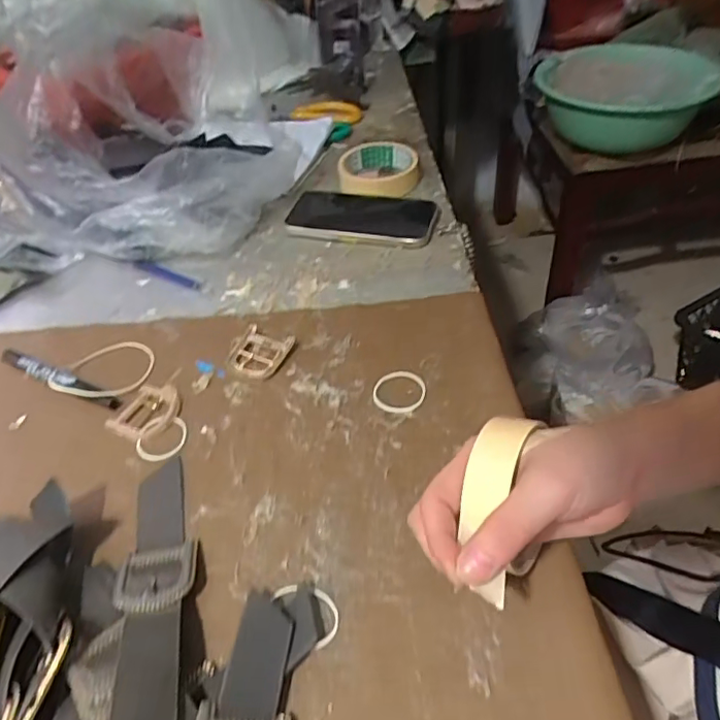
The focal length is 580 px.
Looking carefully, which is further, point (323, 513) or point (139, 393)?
point (139, 393)

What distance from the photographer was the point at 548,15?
1.147m

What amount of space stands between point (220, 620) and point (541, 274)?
1442 mm

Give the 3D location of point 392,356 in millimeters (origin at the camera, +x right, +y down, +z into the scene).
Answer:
(27, -3, 473)

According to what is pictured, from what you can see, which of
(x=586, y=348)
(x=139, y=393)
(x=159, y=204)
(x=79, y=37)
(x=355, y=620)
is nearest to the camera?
(x=355, y=620)

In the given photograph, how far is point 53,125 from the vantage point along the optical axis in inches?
20.79

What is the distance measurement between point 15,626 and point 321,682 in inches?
6.57

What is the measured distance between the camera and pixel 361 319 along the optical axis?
521 mm

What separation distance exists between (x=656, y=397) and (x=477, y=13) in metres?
0.813

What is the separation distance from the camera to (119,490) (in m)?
0.412

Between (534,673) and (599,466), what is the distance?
11.8cm

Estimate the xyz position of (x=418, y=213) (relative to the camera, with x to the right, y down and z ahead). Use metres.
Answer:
(0.064, -0.161, 0.629)

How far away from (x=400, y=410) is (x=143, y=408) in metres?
0.206

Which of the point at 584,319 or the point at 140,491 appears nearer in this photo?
the point at 140,491

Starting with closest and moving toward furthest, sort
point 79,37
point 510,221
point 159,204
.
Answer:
point 159,204 → point 79,37 → point 510,221

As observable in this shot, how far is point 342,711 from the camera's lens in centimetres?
30.1

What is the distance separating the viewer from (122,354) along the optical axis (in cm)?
51.4

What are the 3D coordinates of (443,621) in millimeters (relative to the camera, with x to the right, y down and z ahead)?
(47, 149, 328)

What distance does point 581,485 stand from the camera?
0.282 metres

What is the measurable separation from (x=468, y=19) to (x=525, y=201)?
0.807 meters

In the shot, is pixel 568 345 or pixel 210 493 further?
pixel 568 345

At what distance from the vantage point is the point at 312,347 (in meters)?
0.495

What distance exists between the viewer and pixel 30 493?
41.5 cm
